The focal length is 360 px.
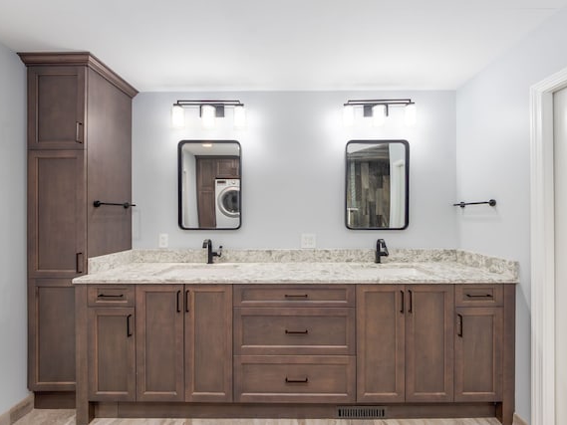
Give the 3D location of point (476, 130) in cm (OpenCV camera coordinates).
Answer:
(139, -59, 251)

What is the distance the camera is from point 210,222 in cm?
287

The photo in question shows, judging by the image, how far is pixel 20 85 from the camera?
2303mm

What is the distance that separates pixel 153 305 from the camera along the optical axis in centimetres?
220

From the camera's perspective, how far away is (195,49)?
2.19 m

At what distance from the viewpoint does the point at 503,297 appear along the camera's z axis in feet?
6.85

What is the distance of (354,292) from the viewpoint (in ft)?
7.08

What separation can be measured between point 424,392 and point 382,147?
1760 millimetres

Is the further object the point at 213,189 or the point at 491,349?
the point at 213,189

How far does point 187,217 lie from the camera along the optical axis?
2883 millimetres

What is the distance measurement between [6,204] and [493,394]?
3146 mm

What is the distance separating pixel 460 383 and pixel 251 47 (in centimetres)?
239

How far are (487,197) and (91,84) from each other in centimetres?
273

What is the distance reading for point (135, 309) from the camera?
220cm

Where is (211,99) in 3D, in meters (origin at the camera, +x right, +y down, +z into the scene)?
(-0.57, -0.91, 2.89)

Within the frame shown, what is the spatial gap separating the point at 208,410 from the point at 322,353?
0.80 metres

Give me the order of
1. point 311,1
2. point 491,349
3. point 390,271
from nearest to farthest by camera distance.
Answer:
point 311,1, point 491,349, point 390,271

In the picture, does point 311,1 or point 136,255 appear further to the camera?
point 136,255

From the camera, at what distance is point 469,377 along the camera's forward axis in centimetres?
211

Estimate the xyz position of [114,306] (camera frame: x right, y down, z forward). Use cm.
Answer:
(-103, 57, 220)

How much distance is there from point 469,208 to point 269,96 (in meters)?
1.77

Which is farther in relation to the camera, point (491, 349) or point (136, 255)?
point (136, 255)

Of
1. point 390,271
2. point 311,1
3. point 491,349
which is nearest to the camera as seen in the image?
point 311,1
